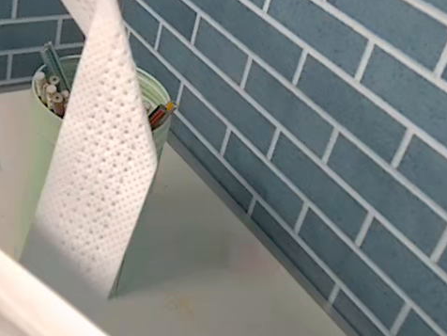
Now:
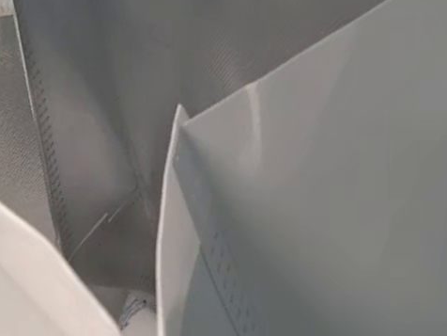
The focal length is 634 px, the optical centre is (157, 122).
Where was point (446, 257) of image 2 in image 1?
out of view
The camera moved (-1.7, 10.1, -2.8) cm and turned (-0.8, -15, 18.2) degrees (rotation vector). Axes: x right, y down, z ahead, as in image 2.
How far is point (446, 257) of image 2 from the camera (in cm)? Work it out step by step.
Same point in image 1: out of view, so can't triangulate
Depth ≈ 16.8 cm
